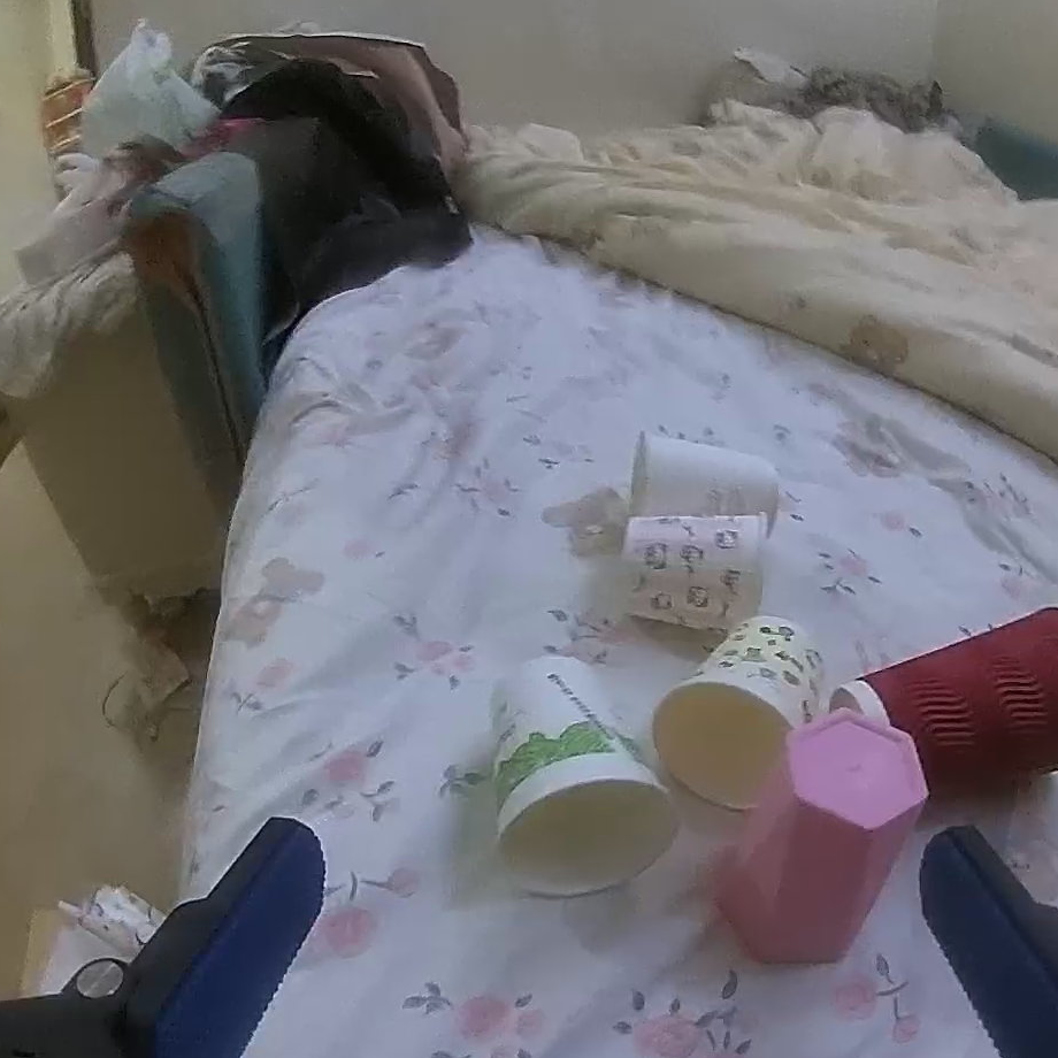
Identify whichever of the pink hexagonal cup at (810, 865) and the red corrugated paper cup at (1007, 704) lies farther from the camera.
The red corrugated paper cup

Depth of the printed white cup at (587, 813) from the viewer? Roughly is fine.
About 25cm

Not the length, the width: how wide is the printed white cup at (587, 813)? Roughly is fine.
About 6cm

